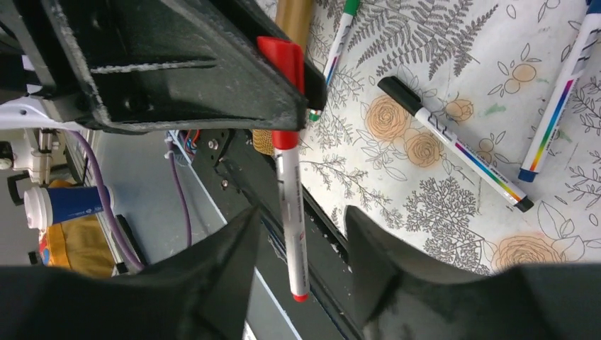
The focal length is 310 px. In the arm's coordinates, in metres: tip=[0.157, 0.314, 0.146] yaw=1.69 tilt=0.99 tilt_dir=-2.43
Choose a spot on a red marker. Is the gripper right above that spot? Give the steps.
Red marker: pixel (282, 51)
Going straight down, the gripper lands at: (301, 211)
Offset right in the image: about 0.021 m (measured in the arm's xy plane; from this camera angle, the point appears left of the landing spot)
Offset up in the image: about 0.065 m
Image right, in the arm's axes = (cos(yaw), sin(yaw)) = (cos(1.69), sin(1.69)) = (-0.119, 0.993)
Image up, in the arm's axes = (-sin(yaw), cos(yaw)) = (-0.993, -0.119)
Move = offset right * image right + offset up * image up = 0.021 * (-0.119, 0.993) + 0.065 * (-0.993, -0.119) = (-0.067, 0.013) m
Target = tip + move = (0.157, 0.314) + (-0.067, 0.013) = (0.090, 0.327) m
Length of the move = sqrt((-0.067)^2 + 0.013^2) = 0.068 m
Lined up (within 0.02 m)? 0.068 >= 0.02, so no
